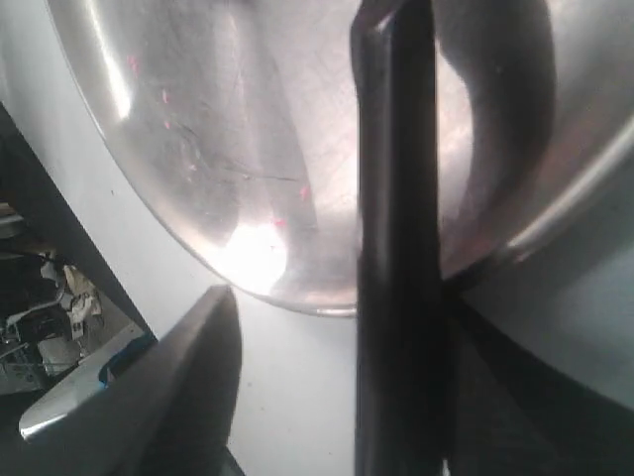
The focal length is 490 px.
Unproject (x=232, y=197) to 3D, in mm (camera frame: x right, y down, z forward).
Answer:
(-31, -7, 178)

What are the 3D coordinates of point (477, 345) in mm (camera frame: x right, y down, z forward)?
(29, 23, 87)

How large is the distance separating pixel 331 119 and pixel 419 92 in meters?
0.053

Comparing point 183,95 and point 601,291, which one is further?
point 183,95

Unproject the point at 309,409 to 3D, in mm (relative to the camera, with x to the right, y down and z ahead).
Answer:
(-2, 75, 190)

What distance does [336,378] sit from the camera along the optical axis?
0.566 ft

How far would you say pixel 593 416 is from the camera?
0.222ft

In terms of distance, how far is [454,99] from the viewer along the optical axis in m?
0.107

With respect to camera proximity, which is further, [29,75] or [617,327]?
[29,75]

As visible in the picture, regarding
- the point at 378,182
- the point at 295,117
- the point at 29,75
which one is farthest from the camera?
the point at 29,75

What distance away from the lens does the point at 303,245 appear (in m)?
0.153

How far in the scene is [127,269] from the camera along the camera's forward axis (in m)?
0.300

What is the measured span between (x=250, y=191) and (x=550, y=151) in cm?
10.3

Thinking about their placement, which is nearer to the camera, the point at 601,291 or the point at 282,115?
the point at 601,291

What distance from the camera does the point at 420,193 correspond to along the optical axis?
0.086 meters

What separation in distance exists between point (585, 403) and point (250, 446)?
0.198m

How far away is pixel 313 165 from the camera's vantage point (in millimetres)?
145

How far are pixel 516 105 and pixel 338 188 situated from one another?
5.5 cm

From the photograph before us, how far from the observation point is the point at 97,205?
0.310 m

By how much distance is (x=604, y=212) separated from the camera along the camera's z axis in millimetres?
96

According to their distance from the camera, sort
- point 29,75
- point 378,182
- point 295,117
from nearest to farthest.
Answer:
point 378,182
point 295,117
point 29,75

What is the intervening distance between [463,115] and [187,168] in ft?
0.396

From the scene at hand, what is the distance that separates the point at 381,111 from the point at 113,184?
23.5 cm
